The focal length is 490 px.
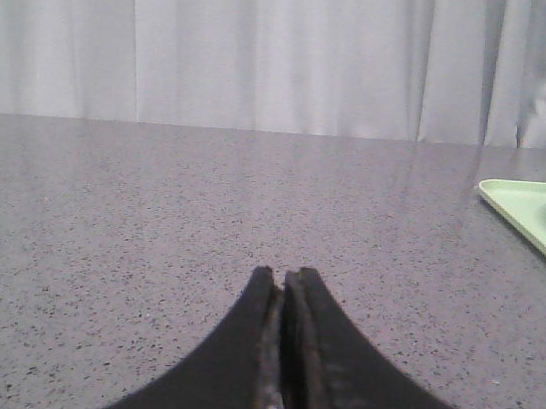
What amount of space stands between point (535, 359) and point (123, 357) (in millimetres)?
223

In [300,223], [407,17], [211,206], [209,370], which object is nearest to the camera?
[209,370]

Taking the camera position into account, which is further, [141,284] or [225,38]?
[225,38]

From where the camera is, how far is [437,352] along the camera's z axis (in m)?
0.272

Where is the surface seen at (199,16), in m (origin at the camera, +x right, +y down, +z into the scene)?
(-0.107, -0.276, 0.717)

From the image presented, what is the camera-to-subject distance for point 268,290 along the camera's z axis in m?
0.107

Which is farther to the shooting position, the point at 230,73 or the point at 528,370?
the point at 230,73

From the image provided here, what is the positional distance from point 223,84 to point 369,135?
243 mm

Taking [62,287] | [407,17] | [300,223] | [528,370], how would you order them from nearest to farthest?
[528,370], [62,287], [300,223], [407,17]

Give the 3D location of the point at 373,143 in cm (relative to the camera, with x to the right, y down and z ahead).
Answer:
(15.3, -9.3, 73.7)

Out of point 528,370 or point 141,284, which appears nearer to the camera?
point 528,370

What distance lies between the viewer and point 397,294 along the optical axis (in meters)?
0.327

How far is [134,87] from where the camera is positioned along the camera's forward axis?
0.753 m

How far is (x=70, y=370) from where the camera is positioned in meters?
0.248

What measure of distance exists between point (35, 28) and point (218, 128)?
11.79 inches

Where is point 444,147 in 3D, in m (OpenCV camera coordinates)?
(0.263, -0.087, 0.739)

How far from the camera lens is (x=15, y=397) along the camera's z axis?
0.753 ft

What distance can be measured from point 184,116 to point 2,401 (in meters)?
0.586

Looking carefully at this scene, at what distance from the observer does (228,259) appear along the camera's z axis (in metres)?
0.362

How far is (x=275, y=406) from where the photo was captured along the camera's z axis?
0.227ft

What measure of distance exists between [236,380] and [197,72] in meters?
0.720

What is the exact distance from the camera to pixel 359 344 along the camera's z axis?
3.31 inches

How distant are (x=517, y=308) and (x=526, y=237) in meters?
0.121
